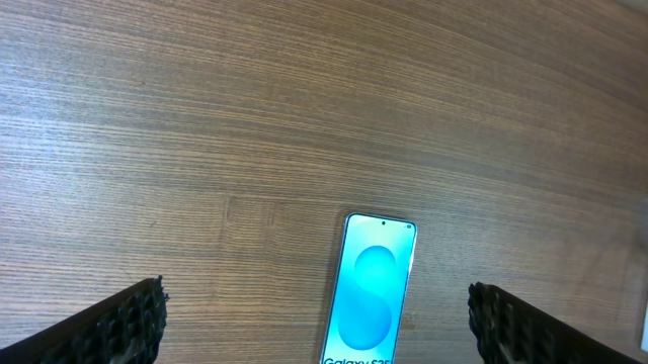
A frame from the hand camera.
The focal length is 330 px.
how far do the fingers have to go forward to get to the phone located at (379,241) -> 171mm
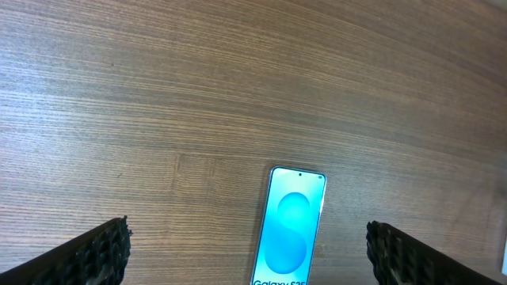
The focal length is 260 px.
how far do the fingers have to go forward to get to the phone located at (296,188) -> 171mm
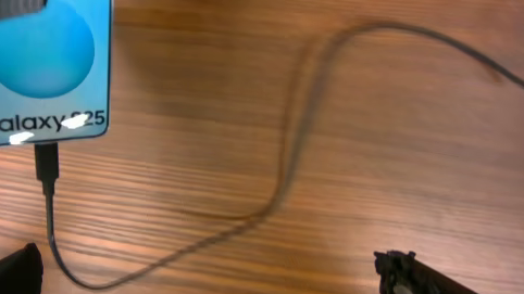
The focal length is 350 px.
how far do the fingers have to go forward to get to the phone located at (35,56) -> 101mm
